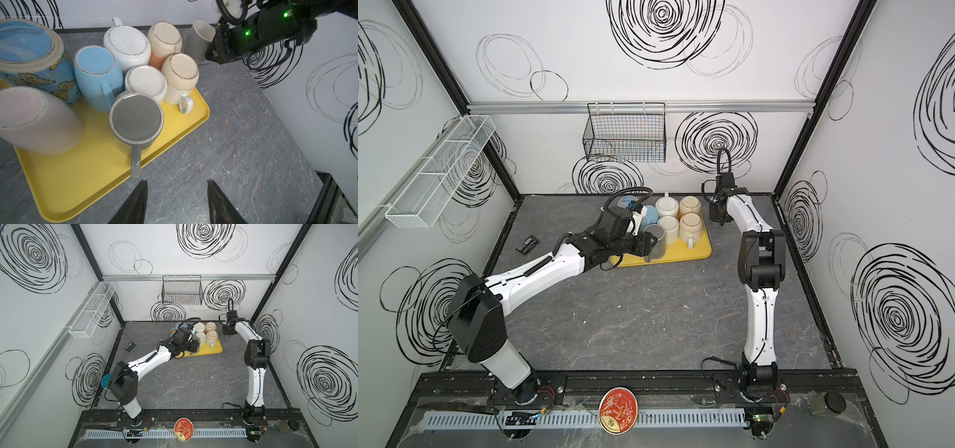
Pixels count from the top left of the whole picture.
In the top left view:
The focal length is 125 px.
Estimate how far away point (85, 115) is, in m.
0.26
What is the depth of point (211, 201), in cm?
8.1
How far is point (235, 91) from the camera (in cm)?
45.3
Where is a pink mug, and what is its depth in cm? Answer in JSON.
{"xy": [33, 119], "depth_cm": 14.7}
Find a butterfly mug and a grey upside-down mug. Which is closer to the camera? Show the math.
Butterfly mug: at (33, 58), depth ≈ 16.1 cm
Grey upside-down mug: at (136, 117), depth ≈ 18.2 cm
Comparison: 16.1 < 18.2
Answer: butterfly mug
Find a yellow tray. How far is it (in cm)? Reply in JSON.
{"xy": [77, 184], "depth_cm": 21.8}
